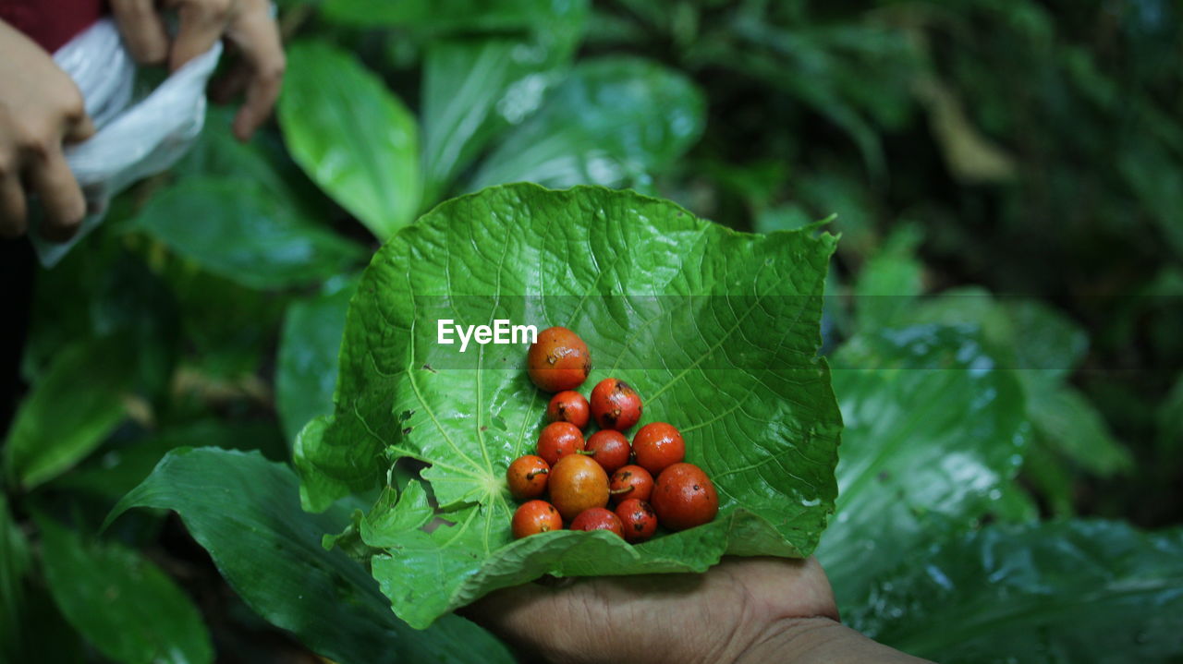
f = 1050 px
* **the pile of red fruit breadth:** 0.08 m
* **the glossy leaf at (633, 326) breadth:** 0.19 m
* **the pile of red fruit-the white plastic bag closer to camera:** the pile of red fruit
